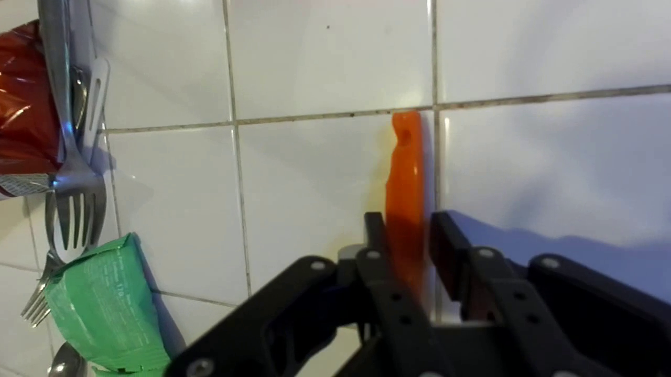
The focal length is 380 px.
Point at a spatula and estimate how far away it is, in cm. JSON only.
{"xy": [406, 180], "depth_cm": 16.5}
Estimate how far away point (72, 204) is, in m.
0.262
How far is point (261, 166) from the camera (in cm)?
21.6
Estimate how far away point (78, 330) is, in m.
0.268
